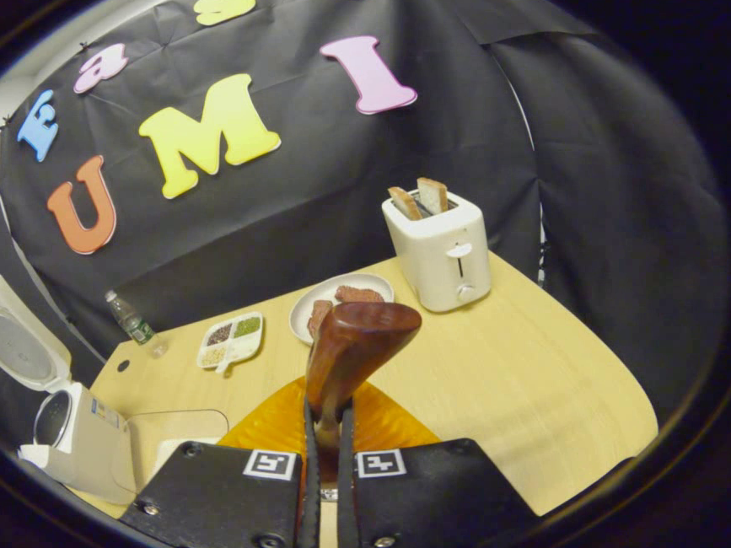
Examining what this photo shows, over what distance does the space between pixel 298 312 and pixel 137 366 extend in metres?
0.502

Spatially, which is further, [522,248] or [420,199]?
[522,248]

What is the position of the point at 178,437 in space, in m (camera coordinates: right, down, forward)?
(-0.286, 0.307, 0.276)

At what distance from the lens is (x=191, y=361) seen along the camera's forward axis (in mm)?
464

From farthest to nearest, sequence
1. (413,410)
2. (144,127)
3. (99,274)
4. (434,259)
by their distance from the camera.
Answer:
(99,274)
(144,127)
(434,259)
(413,410)

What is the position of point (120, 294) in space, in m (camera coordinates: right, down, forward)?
(-0.767, 0.080, 0.589)

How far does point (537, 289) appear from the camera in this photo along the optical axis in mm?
381

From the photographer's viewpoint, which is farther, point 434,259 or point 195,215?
point 195,215

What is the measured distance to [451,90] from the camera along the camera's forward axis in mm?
564

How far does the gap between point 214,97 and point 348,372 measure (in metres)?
0.793

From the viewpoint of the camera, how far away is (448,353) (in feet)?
1.124

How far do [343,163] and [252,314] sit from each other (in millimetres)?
465

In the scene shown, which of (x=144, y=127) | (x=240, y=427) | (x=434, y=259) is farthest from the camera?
(x=144, y=127)

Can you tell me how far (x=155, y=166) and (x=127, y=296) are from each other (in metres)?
0.471

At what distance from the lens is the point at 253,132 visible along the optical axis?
551 millimetres

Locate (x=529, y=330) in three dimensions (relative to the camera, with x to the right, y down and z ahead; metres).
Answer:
(0.237, 0.088, 0.323)

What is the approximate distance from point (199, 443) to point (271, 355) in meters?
0.410

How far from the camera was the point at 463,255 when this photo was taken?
1.119ft

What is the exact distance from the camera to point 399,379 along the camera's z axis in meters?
0.329

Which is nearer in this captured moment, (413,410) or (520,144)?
(413,410)

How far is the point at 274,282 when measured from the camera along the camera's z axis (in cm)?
70.8

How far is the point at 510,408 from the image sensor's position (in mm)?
236

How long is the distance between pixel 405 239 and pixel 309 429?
331mm
